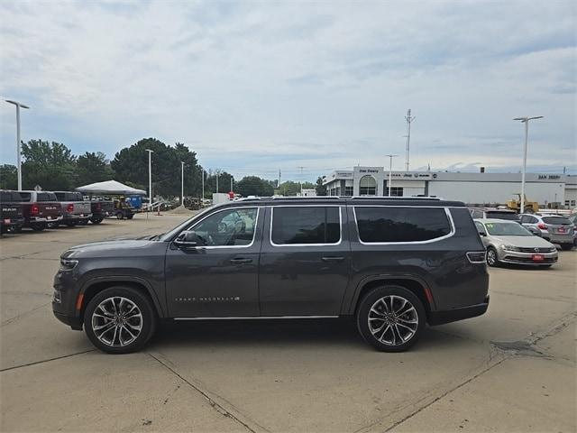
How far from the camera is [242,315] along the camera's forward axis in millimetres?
5059

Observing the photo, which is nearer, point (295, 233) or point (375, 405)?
point (375, 405)

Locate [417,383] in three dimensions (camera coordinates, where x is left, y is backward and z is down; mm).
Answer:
(-1265, -4277, 1635)

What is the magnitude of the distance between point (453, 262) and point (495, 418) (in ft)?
6.30

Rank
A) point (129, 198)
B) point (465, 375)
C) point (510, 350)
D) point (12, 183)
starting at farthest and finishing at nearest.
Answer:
point (12, 183) > point (129, 198) > point (510, 350) > point (465, 375)

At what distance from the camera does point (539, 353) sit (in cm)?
523

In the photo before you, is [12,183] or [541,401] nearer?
[541,401]

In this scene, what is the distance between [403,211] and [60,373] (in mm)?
4192

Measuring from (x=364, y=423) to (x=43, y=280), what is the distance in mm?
8570

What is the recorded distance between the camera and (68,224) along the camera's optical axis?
84.6 ft

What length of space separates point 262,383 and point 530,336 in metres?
3.92

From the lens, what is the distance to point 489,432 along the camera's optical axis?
340cm

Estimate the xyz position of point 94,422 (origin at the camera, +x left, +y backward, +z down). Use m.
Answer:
(1.56, -3.52, 1.66)

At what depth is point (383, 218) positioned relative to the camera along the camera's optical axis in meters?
5.30

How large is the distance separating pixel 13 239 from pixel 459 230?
18172 millimetres

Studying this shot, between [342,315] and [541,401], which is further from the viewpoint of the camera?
[342,315]

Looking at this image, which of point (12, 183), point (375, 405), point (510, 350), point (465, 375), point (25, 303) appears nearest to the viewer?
point (375, 405)

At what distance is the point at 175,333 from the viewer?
5762 mm

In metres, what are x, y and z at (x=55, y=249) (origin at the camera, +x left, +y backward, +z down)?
(7.96, -14.94, 1.12)

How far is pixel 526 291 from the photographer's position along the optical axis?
8.96m

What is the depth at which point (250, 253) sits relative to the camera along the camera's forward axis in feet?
16.5

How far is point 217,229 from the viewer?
17.1 ft

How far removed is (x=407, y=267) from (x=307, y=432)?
239 cm
